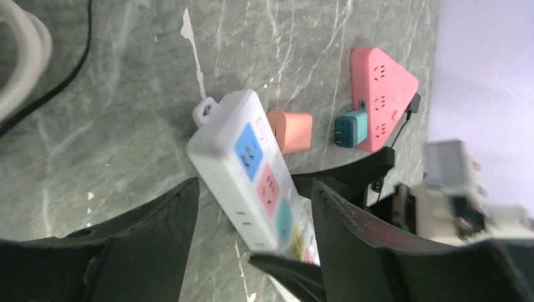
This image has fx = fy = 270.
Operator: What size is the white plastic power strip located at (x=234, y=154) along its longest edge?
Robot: Approximately 5.5 in
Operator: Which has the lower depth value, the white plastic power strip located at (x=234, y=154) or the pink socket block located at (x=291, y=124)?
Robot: The white plastic power strip
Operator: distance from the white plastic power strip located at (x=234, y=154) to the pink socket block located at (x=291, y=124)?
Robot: Approximately 3.8 in
